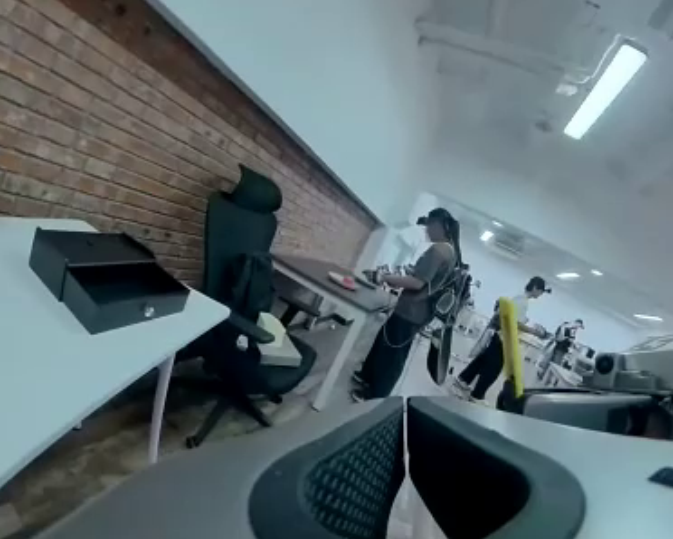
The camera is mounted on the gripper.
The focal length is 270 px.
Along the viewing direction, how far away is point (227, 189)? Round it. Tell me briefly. It's about 129 cm away.
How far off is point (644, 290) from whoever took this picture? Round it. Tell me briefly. 218 cm, roughly.
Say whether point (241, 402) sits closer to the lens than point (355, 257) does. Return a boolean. True
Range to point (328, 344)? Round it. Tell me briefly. The depth is 272 cm.
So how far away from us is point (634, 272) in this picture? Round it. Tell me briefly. Looks like 224 cm.
